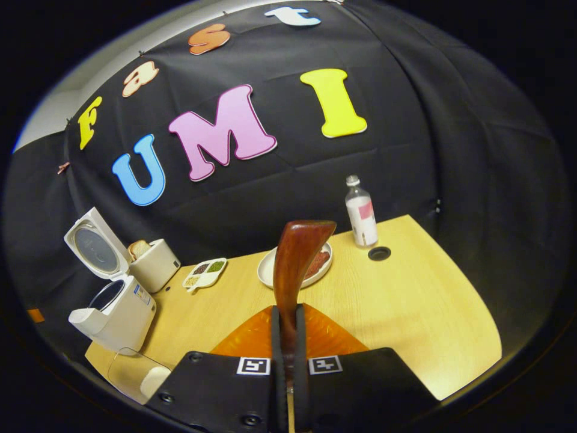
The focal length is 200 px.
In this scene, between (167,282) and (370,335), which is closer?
(370,335)

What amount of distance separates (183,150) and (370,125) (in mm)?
675

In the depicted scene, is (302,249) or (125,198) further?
(125,198)

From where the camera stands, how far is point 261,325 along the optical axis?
0.102m

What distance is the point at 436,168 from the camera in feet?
1.839

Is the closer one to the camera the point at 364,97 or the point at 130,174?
the point at 364,97

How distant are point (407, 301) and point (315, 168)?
0.511m

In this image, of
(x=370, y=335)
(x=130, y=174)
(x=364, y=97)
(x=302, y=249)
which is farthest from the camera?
(x=130, y=174)

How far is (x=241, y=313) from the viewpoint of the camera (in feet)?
1.214

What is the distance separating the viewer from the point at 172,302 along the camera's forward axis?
19.15 inches

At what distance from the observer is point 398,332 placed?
201 mm

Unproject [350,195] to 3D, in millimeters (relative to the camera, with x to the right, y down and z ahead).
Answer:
(136, -53, 406)

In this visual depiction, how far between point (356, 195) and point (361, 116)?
0.361 meters

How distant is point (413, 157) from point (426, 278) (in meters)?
0.509

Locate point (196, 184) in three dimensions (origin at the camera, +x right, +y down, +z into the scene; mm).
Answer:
(-347, -140, 665)

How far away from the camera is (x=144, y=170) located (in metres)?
0.648

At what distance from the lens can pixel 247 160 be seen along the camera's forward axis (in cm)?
61.9

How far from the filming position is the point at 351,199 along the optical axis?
1.322ft

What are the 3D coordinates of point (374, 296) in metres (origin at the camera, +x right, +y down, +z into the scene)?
(0.153, 0.161, 0.291)

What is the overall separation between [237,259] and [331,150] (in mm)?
522

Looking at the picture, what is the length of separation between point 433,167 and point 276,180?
1.974ft

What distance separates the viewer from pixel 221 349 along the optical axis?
0.073m

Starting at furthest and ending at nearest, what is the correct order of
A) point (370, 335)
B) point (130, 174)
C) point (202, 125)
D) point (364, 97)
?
point (130, 174)
point (202, 125)
point (364, 97)
point (370, 335)
